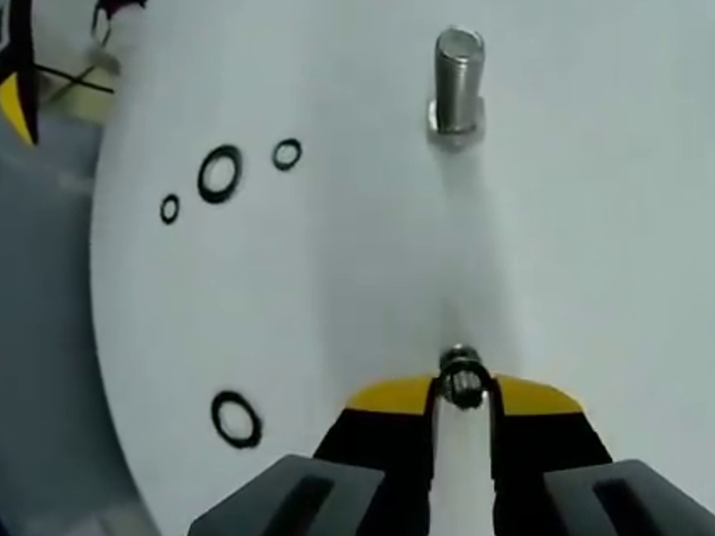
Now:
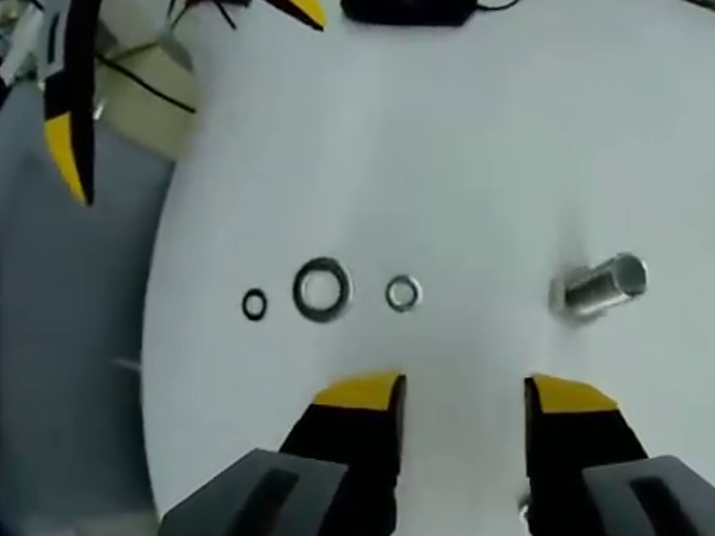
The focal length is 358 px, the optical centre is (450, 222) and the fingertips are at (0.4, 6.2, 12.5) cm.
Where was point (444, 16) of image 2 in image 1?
out of view
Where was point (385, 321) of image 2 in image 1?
[275, 183]
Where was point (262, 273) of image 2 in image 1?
[173, 180]
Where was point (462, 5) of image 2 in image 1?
out of view
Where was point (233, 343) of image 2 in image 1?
[158, 252]
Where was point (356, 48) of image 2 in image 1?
out of view
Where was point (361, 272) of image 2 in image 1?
[250, 145]
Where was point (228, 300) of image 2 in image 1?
[150, 214]
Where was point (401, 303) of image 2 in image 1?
[287, 162]
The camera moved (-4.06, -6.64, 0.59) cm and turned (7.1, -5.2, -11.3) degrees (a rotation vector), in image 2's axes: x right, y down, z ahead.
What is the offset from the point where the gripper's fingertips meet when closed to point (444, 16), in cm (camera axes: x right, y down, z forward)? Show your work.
Same point in image 1: out of view, so can't triangulate
Depth: about 24.2 cm
Right of the camera: about -0.4 cm
Down from the camera: about -15.9 cm
Offset = (right, down, depth) - fingertips = (-0.4, -15.9, 24.2) - (0.4, 6.2, 12.5) = (-0.8, -22.1, 11.7) cm
Is that point where the fingertips would close? no
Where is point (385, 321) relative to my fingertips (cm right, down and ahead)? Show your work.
Same point in image 1: (275, 183)
Lens distortion: too large to triangulate
Depth: about 18.1 cm
Right of the camera: about -3.4 cm
Down from the camera: about 5.2 cm
Offset = (right, down, depth) - fingertips = (-3.4, 5.2, 18.1) - (0.4, 6.2, 12.5) = (-3.8, -1.0, 5.6) cm
Is that point where the fingertips would close? no
